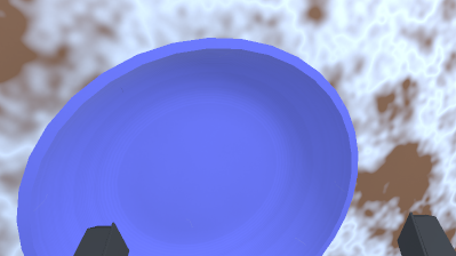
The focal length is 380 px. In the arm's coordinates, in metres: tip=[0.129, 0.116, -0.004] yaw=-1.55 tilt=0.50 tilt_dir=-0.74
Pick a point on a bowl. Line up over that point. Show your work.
Bowl: at (193, 181)
Going straight down, the gripper lands at: (226, 168)
Offset right in the picture ≈ -0.014 m
Offset up in the picture ≈ -0.003 m
Picture right, in the arm's axes = (cos(yaw), sin(yaw)) = (cos(-1.55), sin(-1.55)) = (0.021, -1.000)
Picture up, in the arm's axes = (-sin(yaw), cos(yaw)) = (1.000, 0.021)
Move = offset right · picture right + offset up · picture up = -0.014 · (0.021, -1.000) + (-0.003) · (1.000, 0.021) = (-0.003, 0.014) m
New position = tip + move = (0.129, 0.116) + (-0.003, 0.014) = (0.126, 0.130) m
Length of the move = √((-0.003)² + 0.014²) = 0.014 m
Lined up already (within 0.02 m)? 0.014 < 0.02, so yes
